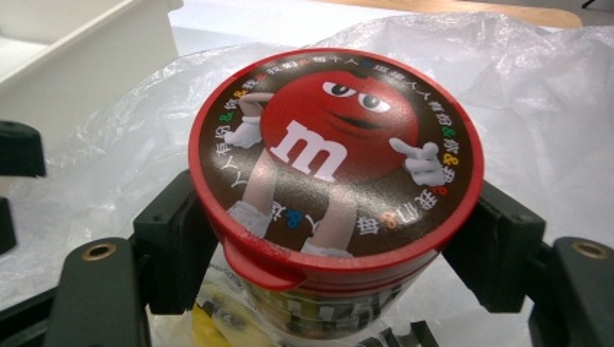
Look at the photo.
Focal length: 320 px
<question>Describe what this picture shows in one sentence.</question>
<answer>A round M&M's container with a red-rimmed lid showing the red M&M character sits between the black fingers of a gripper, with a crinkled see-through sheet around it.</answer>
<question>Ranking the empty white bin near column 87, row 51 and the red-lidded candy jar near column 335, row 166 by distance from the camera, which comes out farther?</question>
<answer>the empty white bin</answer>
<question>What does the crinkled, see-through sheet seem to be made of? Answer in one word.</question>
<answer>Plastic</answer>
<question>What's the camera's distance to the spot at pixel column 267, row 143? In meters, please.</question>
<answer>0.072 m</answer>
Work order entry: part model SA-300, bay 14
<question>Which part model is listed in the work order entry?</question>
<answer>The part model listed is SA-300.</answer>
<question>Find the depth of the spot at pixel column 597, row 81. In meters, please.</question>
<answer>0.255 m</answer>
